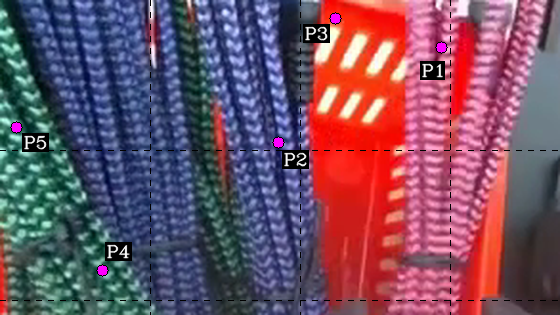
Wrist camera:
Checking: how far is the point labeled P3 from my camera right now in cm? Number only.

15.2

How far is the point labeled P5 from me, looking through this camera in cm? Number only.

10.5

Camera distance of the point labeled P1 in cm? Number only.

12.4

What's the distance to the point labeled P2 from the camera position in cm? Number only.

12.2

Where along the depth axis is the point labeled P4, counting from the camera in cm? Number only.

11.2

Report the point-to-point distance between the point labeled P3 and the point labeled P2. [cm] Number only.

4.5

